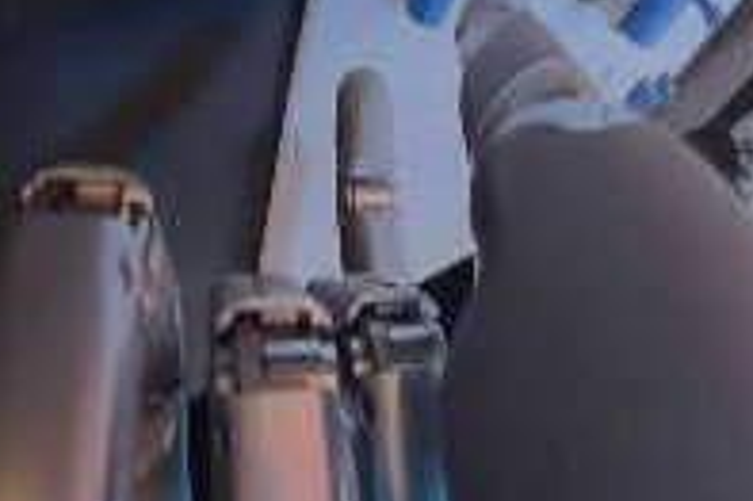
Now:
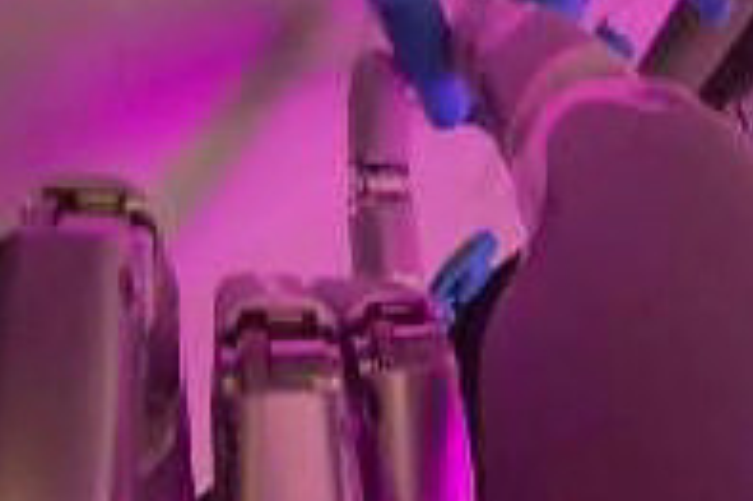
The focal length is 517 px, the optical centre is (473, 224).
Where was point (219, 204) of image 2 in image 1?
[447, 18]
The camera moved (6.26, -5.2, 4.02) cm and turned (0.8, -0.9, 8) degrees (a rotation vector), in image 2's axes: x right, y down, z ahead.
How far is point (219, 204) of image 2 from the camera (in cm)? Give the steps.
Same point in image 1: (447, 18)
Lens distortion: too large to triangulate
Depth by eye ≈ 14.7 cm
